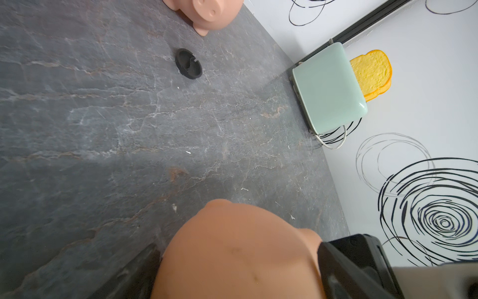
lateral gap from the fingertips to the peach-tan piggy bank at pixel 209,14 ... Left 3 centimetres
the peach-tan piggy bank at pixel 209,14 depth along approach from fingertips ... 19 centimetres
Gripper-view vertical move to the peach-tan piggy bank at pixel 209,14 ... Up
